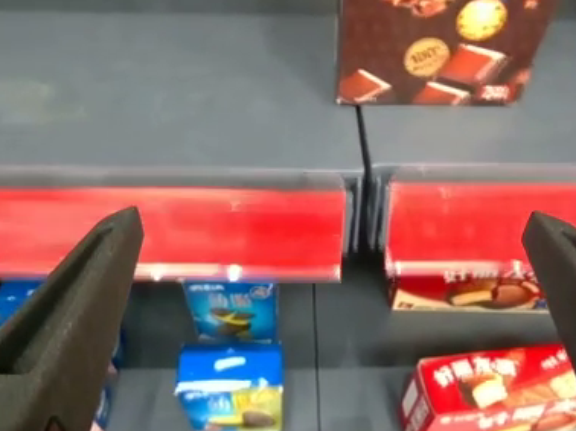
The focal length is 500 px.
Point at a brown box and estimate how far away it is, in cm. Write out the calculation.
Pixel: (444, 25)
Edge pixels: (339, 35), (543, 35)
Span in pixels = 543 - 339 = 204 px
True span ≈ 9.0 cm
Depth = focal length · true span / span in pixels = 500 · 9.0 / 204 = 22.1 cm
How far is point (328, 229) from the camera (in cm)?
22.9
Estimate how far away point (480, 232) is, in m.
0.232
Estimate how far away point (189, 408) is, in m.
0.487
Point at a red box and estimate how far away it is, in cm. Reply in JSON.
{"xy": [483, 398], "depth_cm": 48.0}
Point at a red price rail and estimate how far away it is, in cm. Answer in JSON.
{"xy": [233, 233], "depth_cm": 23.1}
